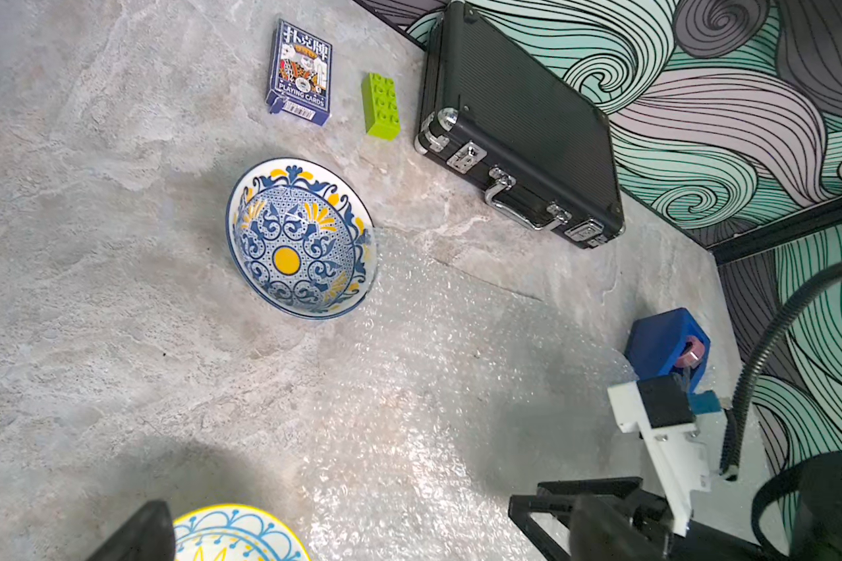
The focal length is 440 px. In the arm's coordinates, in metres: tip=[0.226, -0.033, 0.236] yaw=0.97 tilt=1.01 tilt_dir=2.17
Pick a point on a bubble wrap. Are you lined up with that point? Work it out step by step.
Bubble wrap: pixel (466, 411)
Going straight down, the gripper lands at: (186, 493)
Error right in the image ~ 0.230 m
Error up in the image ~ 0.061 m
Image right, in the arm's axes = (cos(yaw), sin(yaw)) = (cos(0.97), sin(0.97)) = (0.565, 0.825)
Image up, in the arm's axes = (-sin(yaw), cos(yaw)) = (-0.825, 0.565)
Move = error right * image right + error up * image up = 0.230 * (0.565, 0.825) + 0.061 * (-0.825, 0.565) = (0.080, 0.224) m
Goal = tip + move = (0.226, -0.033) + (0.080, 0.224) = (0.306, 0.191) m
Distance to move = sqrt(0.080**2 + 0.224**2) = 0.238 m
Lined up (within 0.02 m)? 0.238 >= 0.02, so no
